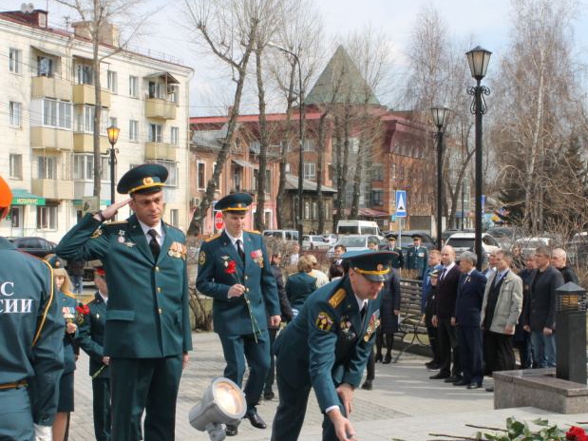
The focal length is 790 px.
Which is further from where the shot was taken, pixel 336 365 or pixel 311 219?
pixel 311 219

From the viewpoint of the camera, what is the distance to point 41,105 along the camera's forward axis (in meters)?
46.5

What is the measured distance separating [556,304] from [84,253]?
5.79m

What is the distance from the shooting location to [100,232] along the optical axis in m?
5.22

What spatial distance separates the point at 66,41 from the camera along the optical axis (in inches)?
1884

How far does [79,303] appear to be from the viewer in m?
7.28

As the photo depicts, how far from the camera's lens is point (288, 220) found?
6977cm

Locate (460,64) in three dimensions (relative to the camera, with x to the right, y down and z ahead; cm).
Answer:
(1010, -949, 4797)

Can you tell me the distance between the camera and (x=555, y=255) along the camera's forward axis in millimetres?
11119

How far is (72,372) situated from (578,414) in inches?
196

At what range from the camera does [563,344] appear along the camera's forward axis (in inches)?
331

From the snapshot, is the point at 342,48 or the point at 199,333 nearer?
the point at 199,333

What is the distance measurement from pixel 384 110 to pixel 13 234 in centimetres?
2572

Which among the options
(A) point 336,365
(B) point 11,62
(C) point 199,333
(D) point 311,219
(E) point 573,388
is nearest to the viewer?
(A) point 336,365

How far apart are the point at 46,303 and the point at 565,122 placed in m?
36.8

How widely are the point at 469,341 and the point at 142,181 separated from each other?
6560mm

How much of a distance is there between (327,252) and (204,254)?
77.1 feet

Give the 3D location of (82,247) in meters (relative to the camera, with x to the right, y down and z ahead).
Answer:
(-1.36, 0.17, 5.09)

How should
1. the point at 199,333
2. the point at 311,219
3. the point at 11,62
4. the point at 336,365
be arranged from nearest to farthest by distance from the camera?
1. the point at 336,365
2. the point at 199,333
3. the point at 11,62
4. the point at 311,219

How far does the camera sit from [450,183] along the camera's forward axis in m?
56.3

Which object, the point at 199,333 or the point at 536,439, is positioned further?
the point at 199,333

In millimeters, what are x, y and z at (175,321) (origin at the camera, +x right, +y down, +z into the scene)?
(-790, 674, 5254)

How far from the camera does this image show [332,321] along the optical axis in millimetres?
4746
